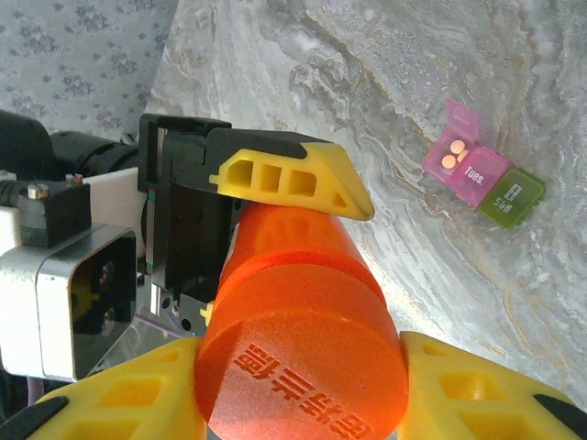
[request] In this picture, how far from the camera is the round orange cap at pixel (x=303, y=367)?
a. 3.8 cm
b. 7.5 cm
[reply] b.
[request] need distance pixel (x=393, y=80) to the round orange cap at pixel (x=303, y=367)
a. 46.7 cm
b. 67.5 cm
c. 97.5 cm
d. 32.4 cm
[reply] d.
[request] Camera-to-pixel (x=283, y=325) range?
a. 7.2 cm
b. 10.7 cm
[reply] a.
